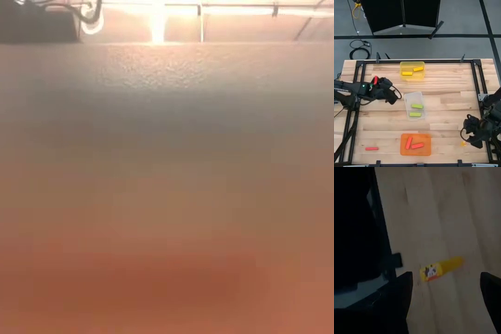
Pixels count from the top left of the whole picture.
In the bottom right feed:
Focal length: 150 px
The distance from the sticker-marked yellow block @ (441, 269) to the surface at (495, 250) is 8.8 centimetres.
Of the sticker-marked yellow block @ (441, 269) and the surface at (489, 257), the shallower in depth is the sticker-marked yellow block @ (441, 269).
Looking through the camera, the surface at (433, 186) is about 22.7 centimetres away.
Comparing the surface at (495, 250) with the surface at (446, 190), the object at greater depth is the surface at (446, 190).
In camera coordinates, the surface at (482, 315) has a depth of 19.7 centimetres.
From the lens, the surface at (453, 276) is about 21.7 centimetres away.
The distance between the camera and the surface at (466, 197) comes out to 20.1 centimetres.
